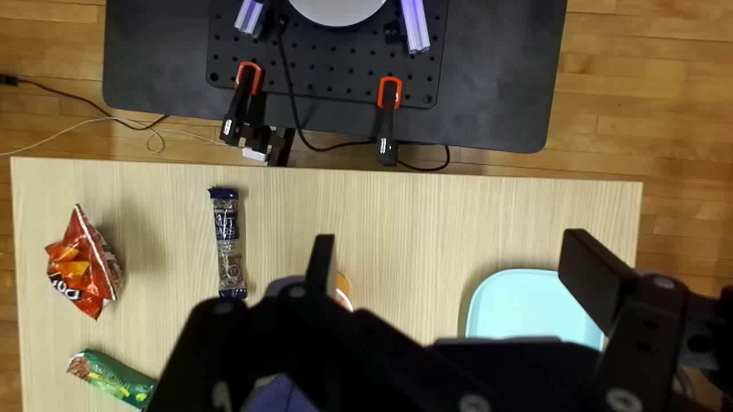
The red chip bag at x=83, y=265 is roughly 11 cm across.
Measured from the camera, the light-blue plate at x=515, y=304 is 60 cm away.
